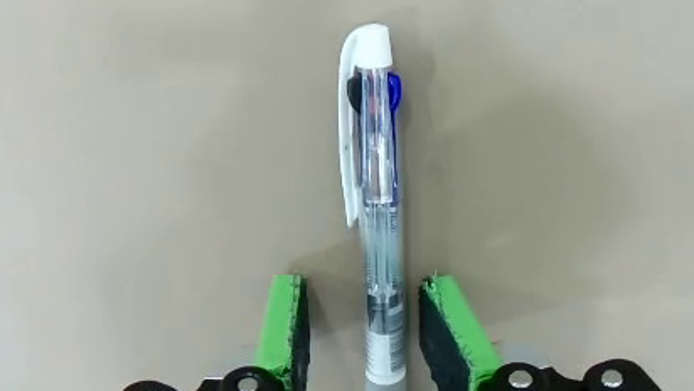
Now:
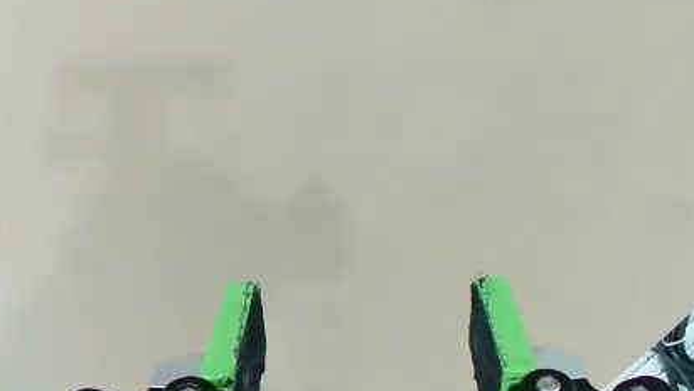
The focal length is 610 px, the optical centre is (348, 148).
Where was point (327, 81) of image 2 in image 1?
hidden
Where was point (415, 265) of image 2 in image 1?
out of view
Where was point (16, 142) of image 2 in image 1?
out of view
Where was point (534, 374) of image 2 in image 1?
on the gripper
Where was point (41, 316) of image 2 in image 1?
out of view
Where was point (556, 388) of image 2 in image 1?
on the gripper
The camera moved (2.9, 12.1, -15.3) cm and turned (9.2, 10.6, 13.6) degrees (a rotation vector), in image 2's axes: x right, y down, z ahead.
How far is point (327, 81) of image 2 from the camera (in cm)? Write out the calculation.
Same point in image 1: hidden, so can't triangulate
Estimated depth ~ 30.9 cm
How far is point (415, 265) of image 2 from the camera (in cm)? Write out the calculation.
Same point in image 1: out of view, so can't triangulate
Estimated depth ~ 33.4 cm
